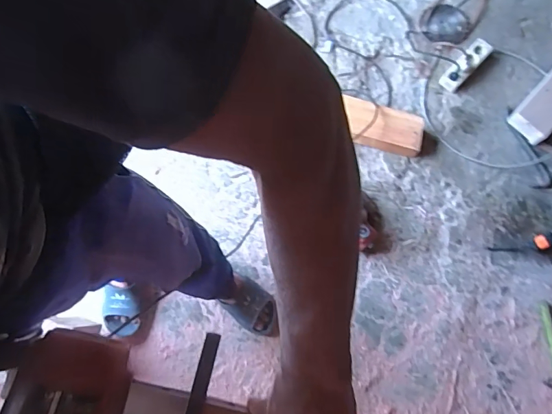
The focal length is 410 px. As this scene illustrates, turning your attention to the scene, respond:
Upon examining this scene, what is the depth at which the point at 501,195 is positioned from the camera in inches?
51.61

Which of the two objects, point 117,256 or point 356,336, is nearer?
point 117,256

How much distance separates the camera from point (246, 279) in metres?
1.213

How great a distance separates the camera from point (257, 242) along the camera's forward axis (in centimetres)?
128.2

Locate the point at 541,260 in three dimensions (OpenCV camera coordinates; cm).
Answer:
(80.8, 16.4, 125.1)

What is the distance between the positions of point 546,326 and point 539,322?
2.3cm

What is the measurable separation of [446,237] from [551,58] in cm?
75.9

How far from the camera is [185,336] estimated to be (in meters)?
1.186

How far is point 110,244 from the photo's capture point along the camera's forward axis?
1.667ft

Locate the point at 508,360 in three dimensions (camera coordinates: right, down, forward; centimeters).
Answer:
(67.3, 44.4, 118.3)

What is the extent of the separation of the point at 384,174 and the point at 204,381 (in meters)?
1.033

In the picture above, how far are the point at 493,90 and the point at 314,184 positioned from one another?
140.9cm

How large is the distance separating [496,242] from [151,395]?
117.2cm

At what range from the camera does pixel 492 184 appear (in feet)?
4.332

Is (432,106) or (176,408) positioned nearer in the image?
(176,408)

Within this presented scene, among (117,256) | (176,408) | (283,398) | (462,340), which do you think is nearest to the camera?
(283,398)

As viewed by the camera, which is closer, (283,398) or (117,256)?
(283,398)

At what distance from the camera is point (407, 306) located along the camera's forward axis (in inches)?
48.23

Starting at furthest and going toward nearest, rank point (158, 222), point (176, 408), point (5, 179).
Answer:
point (158, 222) → point (176, 408) → point (5, 179)

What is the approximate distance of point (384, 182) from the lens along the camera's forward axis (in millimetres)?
1328

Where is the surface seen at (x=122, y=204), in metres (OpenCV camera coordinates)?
(-0.186, -0.002, 0.504)

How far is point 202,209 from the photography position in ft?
4.262

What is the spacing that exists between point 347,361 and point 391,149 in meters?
1.089
